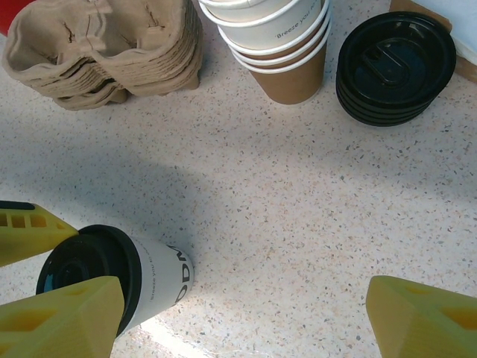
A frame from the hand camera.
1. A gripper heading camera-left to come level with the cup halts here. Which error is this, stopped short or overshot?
stopped short
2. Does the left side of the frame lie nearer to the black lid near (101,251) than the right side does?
yes
